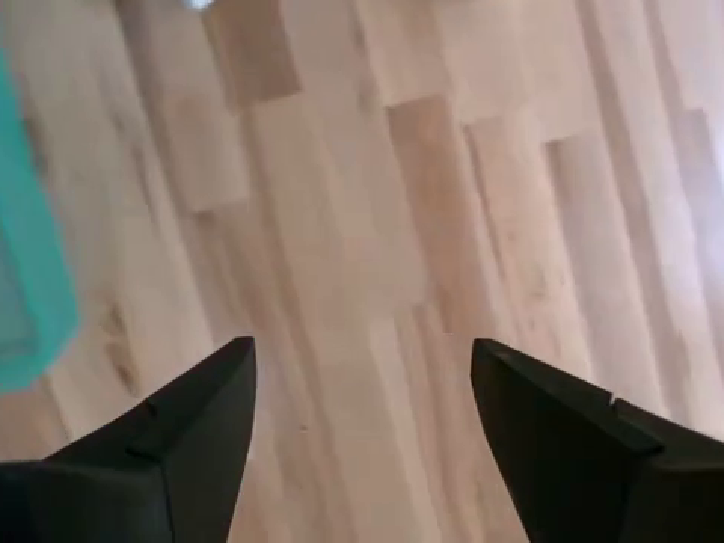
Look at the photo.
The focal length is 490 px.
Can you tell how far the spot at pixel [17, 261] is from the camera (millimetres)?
250 mm
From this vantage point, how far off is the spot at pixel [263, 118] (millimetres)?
275 mm
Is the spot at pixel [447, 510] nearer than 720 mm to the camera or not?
Yes
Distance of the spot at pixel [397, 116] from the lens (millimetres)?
290 mm
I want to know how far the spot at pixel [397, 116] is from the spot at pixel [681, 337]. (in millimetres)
235 mm
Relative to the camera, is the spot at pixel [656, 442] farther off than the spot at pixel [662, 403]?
No
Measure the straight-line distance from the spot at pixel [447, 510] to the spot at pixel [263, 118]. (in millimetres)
263 mm
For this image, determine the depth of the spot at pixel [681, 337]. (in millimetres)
334 mm
